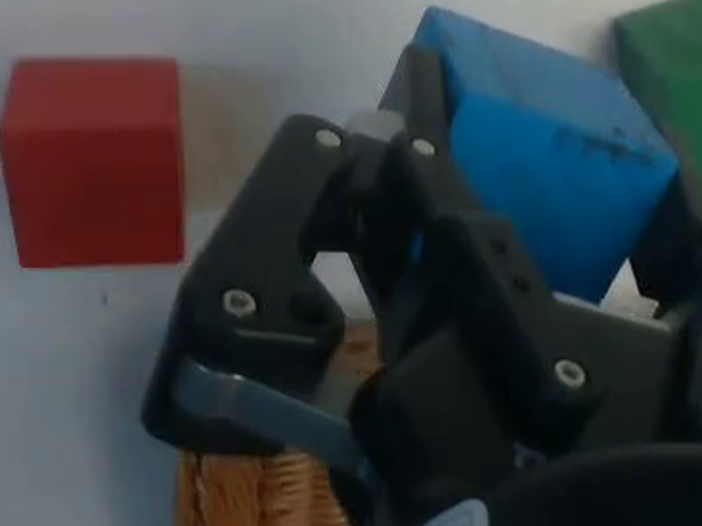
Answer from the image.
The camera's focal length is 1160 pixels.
[INFO] grip width for the red cube at (90, 131): 5.0 cm
[INFO] the blue cube at (588, 159) camera distance: 20.6 cm
